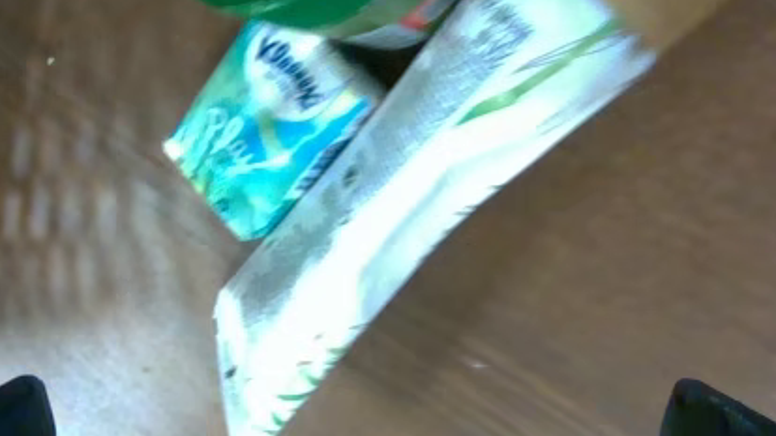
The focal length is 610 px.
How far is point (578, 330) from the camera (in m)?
0.192
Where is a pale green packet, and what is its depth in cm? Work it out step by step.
Location: (287, 100)
Edge pixels: (210, 76), (321, 171)
Apparent span = sqrt((321 - 210)^2 + (171 - 76)^2) = 146 px
Physical span: about 5.0 cm
Distance = focal length * physical span / apparent span = 610 * 5.0 / 146 = 20.9 cm
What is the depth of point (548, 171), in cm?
19.1
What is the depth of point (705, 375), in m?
0.175
